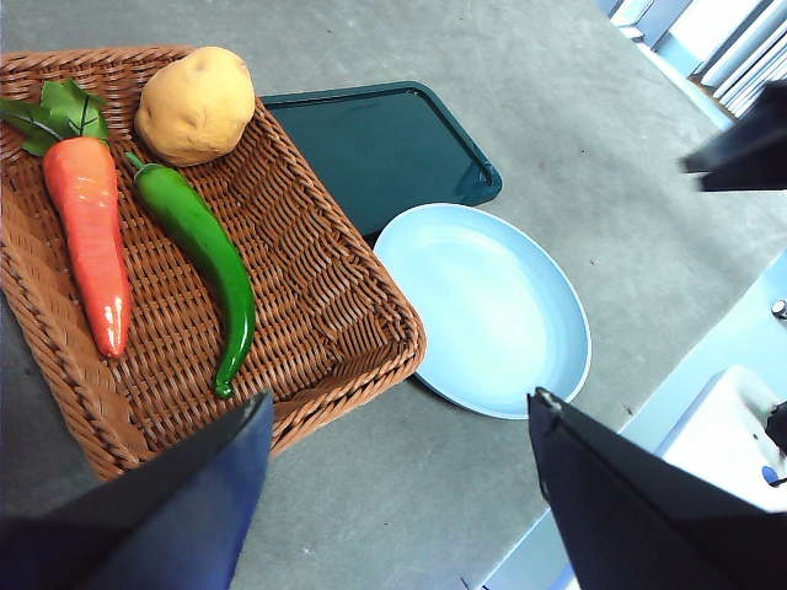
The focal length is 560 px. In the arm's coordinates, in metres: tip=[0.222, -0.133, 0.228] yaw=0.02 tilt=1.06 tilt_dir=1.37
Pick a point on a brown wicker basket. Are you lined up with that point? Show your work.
Brown wicker basket: pixel (332, 322)
Going straight down, the gripper lands at: (254, 587)
Gap right in the picture ≈ 0.023 m
Gap up in the picture ≈ 0.160 m
Picture right, in the arm's axes = (cos(yaw), sin(yaw)) = (cos(0.02), sin(0.02)) = (1.000, 0.020)
Picture up, in the arm's axes = (-sin(yaw), cos(yaw)) = (-0.020, 1.000)
Move = gap right × picture right + gap up × picture up = 0.023 × (1.000, 0.020) + 0.160 × (-0.020, 1.000) = (0.020, 0.160) m
New position = tip + move = (0.222, -0.133) + (0.020, 0.160) = (0.242, 0.027) m
Length of the move = √(0.020² + 0.160²) = 0.161 m
Lined up (within 0.02 m)? 0.161 ≥ 0.02, so no
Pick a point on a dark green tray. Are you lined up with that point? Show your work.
Dark green tray: pixel (380, 146)
Going straight down, the gripper lands at: (254, 587)
Gap right in the picture ≈ 0.056 m
Gap up in the picture ≈ 0.376 m
Picture right, in the arm's axes = (cos(yaw), sin(yaw)) = (cos(0.02), sin(0.02)) = (1.000, 0.020)
Picture up, in the arm's axes = (-sin(yaw), cos(yaw)) = (-0.020, 1.000)
Move = gap right × picture right + gap up × picture up = 0.056 × (1.000, 0.020) + 0.376 × (-0.020, 1.000) = (0.048, 0.377) m
New position = tip + move = (0.222, -0.133) + (0.048, 0.377) = (0.270, 0.244) m
Length of the move = √(0.048² + 0.377²) = 0.380 m
Lined up (within 0.02 m)? 0.380 ≥ 0.02, so no
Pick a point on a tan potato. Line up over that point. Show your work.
Tan potato: pixel (194, 106)
Going straight down, the gripper lands at: (254, 587)
Gap right in the picture ≈ -0.093 m
Gap up in the picture ≈ 0.256 m
Picture right, in the arm's axes = (cos(yaw), sin(yaw)) = (cos(0.02), sin(0.02)) = (1.000, 0.020)
Picture up, in the arm's axes = (-sin(yaw), cos(yaw)) = (-0.020, 1.000)
Move = gap right × picture right + gap up × picture up = -0.093 × (1.000, 0.020) + 0.256 × (-0.020, 1.000) = (-0.098, 0.254) m
New position = tip + move = (0.222, -0.133) + (-0.098, 0.254) = (0.124, 0.121) m
Length of the move = √((-0.098)² + 0.254²) = 0.272 m
Already lined up (within 0.02 m)? 0.272 ≥ 0.02, so no
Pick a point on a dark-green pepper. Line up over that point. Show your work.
Dark-green pepper: pixel (202, 262)
Going straight down, the gripper lands at: (254, 587)
Gap right in the picture ≈ -0.067 m
Gap up in the picture ≈ 0.173 m
Picture right, in the arm's axes = (cos(yaw), sin(yaw)) = (cos(0.02), sin(0.02)) = (1.000, 0.020)
Picture up, in the arm's axes = (-sin(yaw), cos(yaw)) = (-0.020, 1.000)
Move = gap right × picture right + gap up × picture up = -0.067 × (1.000, 0.020) + 0.173 × (-0.020, 1.000) = (-0.070, 0.172) m
New position = tip + move = (0.222, -0.133) + (-0.070, 0.172) = (0.152, 0.039) m
Length of the move = √((-0.070)² + 0.172²) = 0.186 m
Already lined up (within 0.02 m)? 0.186 ≥ 0.02, so no
